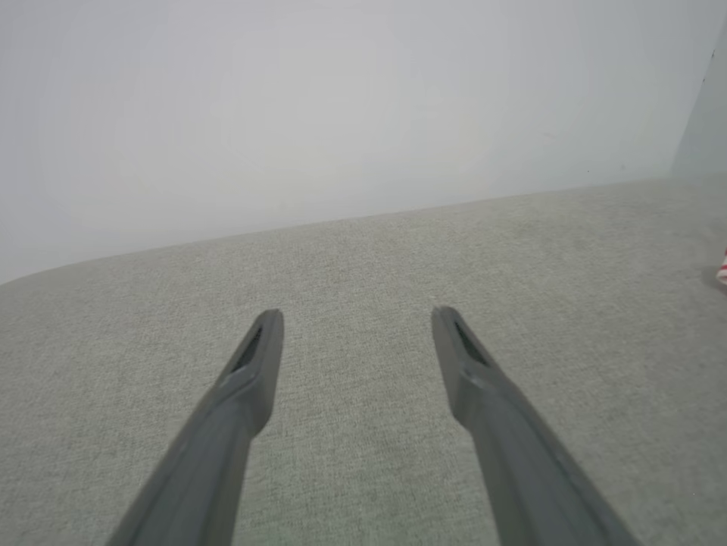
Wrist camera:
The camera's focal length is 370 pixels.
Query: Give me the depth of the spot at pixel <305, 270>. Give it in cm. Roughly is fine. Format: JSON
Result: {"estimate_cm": 31}
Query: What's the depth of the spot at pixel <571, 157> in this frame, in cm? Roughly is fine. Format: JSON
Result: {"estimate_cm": 61}
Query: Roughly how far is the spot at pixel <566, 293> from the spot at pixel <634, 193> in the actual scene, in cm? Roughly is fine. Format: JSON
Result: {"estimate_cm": 23}
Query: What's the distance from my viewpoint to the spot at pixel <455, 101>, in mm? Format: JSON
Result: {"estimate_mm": 518}
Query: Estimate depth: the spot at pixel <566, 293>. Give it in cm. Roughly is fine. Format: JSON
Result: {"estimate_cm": 26}
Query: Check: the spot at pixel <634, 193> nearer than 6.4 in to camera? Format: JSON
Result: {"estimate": false}
